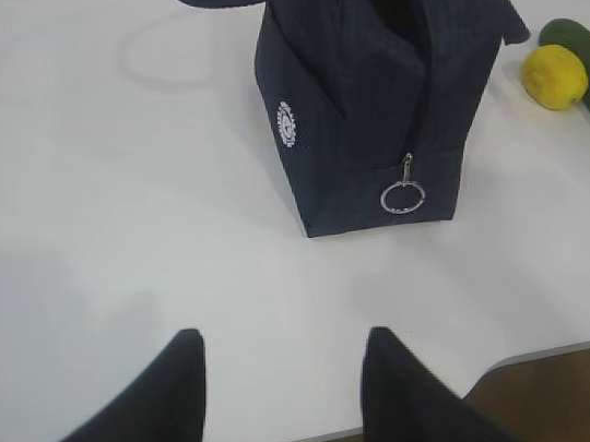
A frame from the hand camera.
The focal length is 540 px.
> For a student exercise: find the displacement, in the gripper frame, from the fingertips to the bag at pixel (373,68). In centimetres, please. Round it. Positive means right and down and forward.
[5, -5, 22]
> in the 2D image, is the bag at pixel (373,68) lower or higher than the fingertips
higher
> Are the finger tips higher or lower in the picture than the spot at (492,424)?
higher
